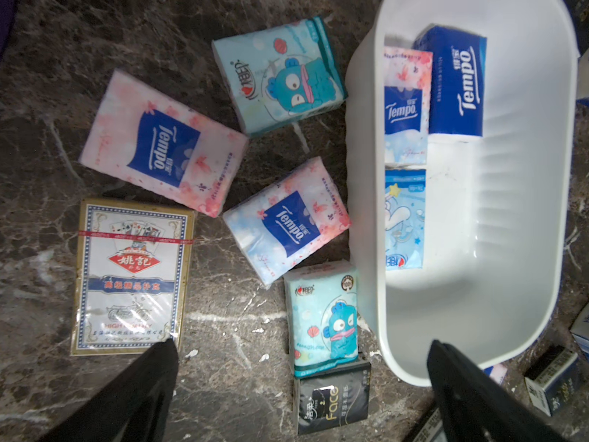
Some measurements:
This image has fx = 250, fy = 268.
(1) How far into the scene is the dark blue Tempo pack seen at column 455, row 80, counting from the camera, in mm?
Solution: 173 millimeters
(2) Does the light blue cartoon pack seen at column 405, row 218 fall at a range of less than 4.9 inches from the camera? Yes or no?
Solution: no
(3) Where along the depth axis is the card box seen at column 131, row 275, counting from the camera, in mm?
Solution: 155 millimeters
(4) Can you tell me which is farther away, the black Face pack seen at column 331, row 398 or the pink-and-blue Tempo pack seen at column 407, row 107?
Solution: the black Face pack
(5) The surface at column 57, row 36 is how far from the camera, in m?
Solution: 0.147 meters
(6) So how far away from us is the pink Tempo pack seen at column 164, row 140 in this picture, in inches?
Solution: 5.5 inches
